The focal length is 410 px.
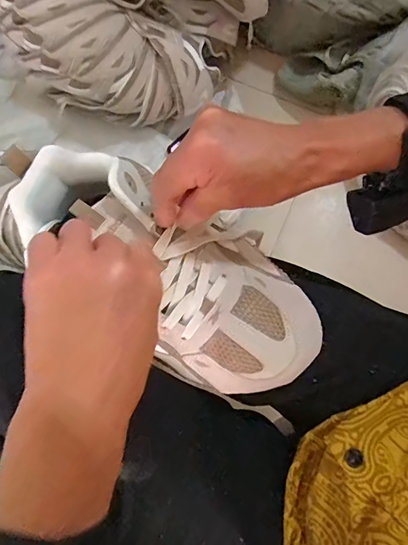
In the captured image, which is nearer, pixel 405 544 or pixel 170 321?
pixel 405 544

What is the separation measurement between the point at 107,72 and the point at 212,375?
525 mm

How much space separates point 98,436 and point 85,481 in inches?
0.70

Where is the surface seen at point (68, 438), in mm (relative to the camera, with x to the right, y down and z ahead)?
(-56, 69, 169)

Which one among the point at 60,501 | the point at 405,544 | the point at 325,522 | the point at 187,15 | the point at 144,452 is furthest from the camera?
the point at 187,15

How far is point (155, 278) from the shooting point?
219 mm

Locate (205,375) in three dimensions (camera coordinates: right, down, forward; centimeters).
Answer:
(0.1, 7.9, 31.5)

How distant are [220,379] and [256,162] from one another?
164 mm

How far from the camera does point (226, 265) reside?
0.304 meters

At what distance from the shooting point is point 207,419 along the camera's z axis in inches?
15.10

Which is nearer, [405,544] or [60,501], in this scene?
[60,501]

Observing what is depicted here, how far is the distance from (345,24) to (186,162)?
63.7 centimetres

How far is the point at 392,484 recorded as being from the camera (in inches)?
10.68

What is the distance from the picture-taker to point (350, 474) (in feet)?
0.934

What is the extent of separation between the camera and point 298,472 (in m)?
0.322

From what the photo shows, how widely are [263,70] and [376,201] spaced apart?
0.640 m

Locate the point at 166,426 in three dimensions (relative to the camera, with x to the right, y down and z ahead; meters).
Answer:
(-0.034, 0.139, 0.370)

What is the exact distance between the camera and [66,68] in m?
0.639

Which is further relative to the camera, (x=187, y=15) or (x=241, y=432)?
(x=187, y=15)

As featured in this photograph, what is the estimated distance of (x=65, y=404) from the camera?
176mm

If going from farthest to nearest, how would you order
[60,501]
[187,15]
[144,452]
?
[187,15], [144,452], [60,501]

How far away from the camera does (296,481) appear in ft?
1.048

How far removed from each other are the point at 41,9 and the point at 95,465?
2.265ft
